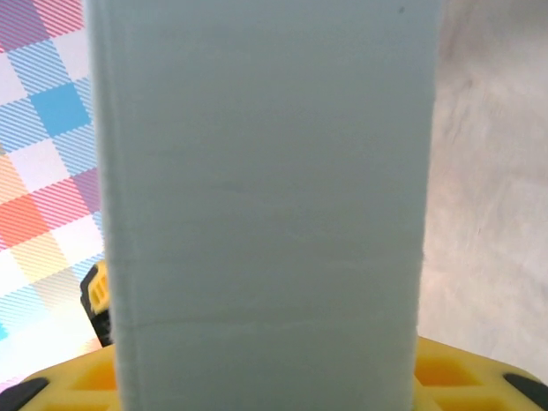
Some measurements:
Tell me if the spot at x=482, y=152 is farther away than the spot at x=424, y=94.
Yep

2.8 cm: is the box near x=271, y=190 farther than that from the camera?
Yep

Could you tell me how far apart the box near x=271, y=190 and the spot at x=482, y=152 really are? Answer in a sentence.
Between the box near x=271, y=190 and the spot at x=482, y=152, the distance is 15.6 cm.

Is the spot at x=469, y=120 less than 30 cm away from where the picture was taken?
Yep

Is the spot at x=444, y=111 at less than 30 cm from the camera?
Yep

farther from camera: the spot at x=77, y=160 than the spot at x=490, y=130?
Yep

